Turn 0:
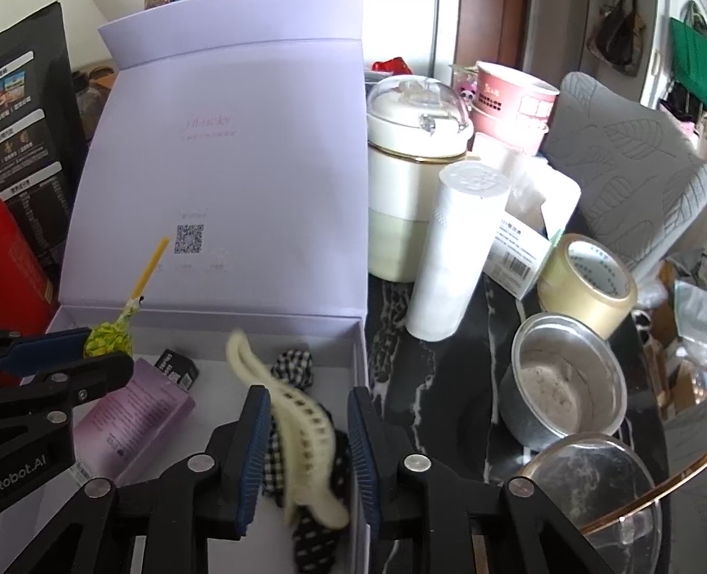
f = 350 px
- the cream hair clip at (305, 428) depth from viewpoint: 178 millimeters
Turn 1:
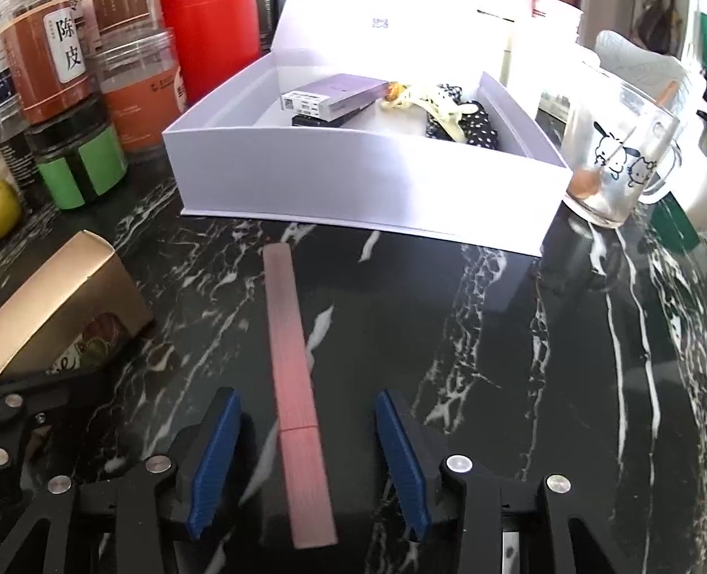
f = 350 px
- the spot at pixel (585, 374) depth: 137 millimeters
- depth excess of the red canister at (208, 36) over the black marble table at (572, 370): 94 millimeters
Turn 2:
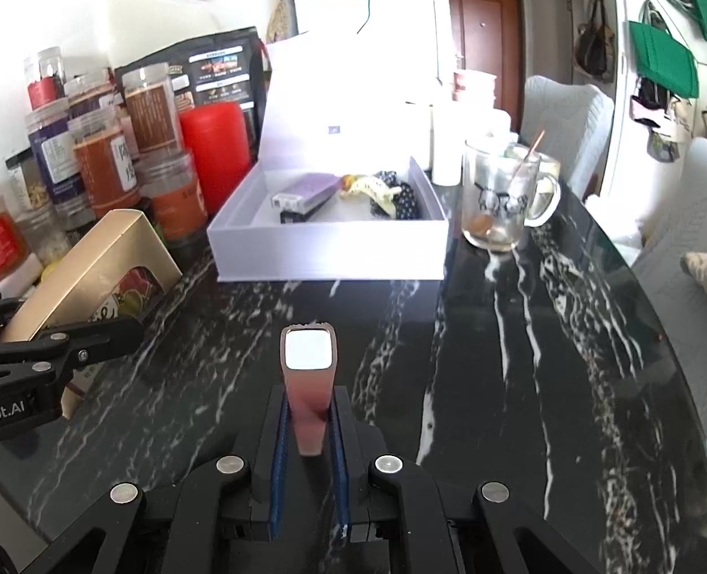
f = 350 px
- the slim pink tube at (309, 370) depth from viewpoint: 92 millimeters
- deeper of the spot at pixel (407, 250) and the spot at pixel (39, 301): the spot at pixel (407, 250)
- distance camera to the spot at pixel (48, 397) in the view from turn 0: 79 millimeters
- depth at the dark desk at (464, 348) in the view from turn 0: 262 millimeters
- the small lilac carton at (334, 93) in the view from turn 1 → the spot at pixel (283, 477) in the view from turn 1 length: 257 millimeters
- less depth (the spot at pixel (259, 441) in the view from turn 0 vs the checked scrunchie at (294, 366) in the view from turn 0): the spot at pixel (259, 441) in the view from turn 0
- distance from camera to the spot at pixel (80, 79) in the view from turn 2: 248 millimeters
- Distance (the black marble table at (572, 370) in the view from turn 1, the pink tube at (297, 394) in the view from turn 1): 126 millimeters
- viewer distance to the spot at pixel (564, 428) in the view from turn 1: 121 millimeters
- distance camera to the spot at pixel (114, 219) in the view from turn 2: 139 millimeters
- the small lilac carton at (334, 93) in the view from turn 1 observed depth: 243 millimeters
